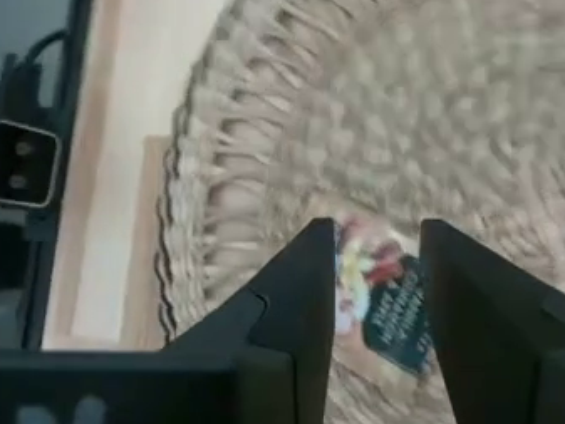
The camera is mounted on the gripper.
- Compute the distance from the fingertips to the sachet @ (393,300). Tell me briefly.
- approx 131 mm
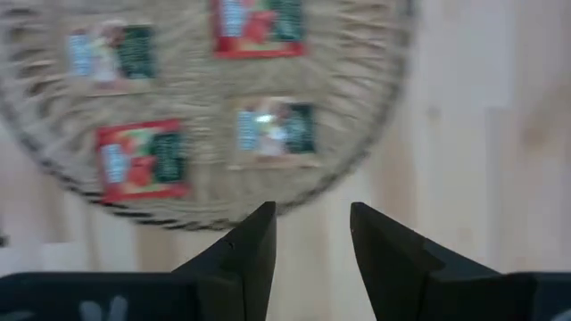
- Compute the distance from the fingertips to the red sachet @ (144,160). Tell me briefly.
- approx 198 mm
